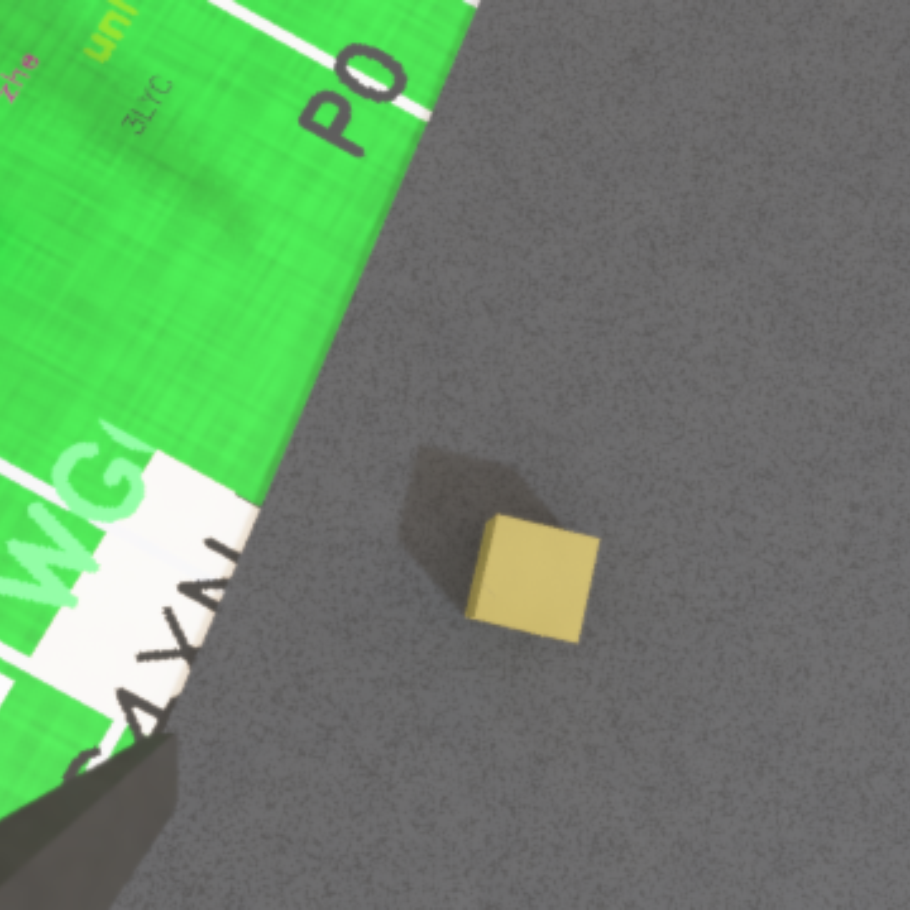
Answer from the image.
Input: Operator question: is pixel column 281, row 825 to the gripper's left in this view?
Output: yes
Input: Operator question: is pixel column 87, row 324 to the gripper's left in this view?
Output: yes
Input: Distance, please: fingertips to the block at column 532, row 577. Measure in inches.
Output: 4.9 inches
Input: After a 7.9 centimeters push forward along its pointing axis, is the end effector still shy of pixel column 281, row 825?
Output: yes
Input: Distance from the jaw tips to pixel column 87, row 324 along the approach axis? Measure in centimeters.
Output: 15.3 centimeters
